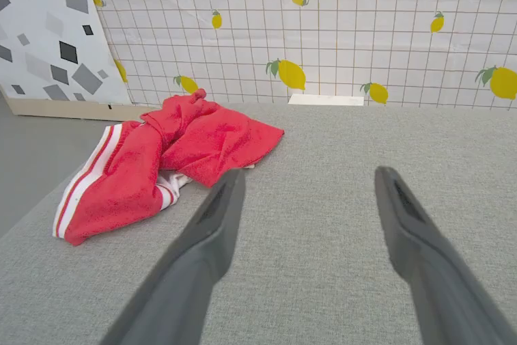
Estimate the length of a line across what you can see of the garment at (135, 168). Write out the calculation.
True span ≈ 19.1 cm
Edge pixels: (57, 207), (243, 115)
Span in pixels = √((243 - 57)² + (207 - 115)²) = 208 px
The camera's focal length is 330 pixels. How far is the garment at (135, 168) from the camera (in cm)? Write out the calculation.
Depth = focal length × true span / span in pixels = 330 × 19.1 / 208 = 30.3 cm
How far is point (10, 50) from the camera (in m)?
1.093
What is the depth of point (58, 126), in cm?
121.7
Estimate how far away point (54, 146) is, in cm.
111.1
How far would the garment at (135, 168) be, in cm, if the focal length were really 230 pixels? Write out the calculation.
Depth = focal length × true span / span in pixels = 230 × 19.1 / 208 = 21.1 cm
